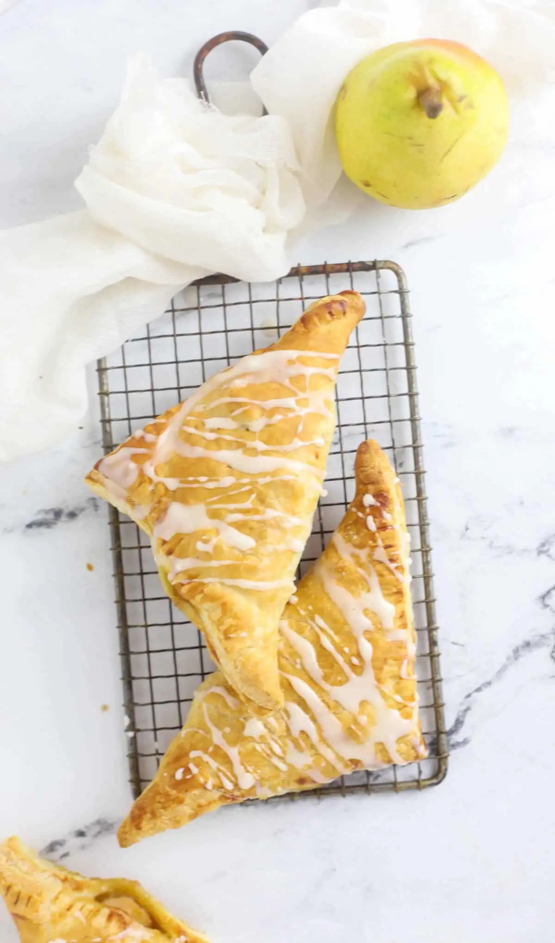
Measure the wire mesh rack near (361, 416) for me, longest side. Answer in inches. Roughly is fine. 9 inches
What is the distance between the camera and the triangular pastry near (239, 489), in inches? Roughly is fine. 18 inches
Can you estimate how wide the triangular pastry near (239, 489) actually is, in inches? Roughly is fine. 3 inches
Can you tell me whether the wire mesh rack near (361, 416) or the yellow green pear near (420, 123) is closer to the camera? The yellow green pear
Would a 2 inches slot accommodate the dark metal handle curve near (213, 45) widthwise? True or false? True
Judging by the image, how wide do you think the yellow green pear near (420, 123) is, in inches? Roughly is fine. 3 inches
